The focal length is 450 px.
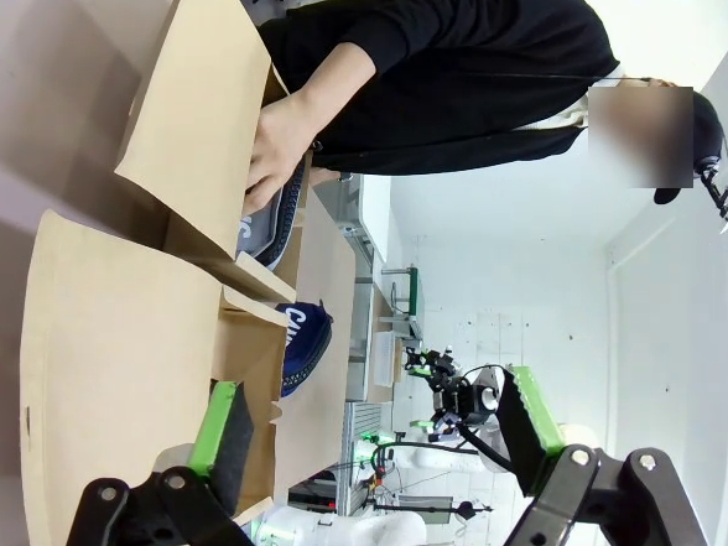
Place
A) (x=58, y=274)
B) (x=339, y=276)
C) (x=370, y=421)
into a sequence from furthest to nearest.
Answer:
(x=370, y=421)
(x=339, y=276)
(x=58, y=274)

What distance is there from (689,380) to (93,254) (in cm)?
281.3

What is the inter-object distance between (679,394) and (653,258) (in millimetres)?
1041

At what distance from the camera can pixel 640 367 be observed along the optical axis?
2.72m

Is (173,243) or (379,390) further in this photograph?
(379,390)

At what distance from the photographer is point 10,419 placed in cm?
23.4

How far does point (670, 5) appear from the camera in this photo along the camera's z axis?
1731 millimetres

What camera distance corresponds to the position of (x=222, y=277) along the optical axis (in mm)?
467

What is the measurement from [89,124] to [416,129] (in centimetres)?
56.2

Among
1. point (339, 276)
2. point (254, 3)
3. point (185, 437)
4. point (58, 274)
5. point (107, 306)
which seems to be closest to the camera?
point (58, 274)

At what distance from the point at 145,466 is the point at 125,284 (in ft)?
0.42

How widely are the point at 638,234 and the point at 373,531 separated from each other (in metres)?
3.10

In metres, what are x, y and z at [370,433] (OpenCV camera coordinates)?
(0.041, 0.896, 2.395)

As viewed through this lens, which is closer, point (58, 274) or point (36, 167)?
point (58, 274)

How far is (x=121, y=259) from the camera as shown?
0.845ft

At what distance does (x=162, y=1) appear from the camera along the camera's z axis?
0.38 meters

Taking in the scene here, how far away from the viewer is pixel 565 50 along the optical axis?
60.4 cm

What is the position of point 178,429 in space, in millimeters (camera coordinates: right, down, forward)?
(-142, 121, 312)

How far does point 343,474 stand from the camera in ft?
6.40

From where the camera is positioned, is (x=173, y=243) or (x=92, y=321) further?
(x=173, y=243)

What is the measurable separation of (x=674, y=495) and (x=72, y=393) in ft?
0.89

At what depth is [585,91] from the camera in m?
0.65

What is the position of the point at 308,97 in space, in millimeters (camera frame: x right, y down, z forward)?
(-62, -201, 483)
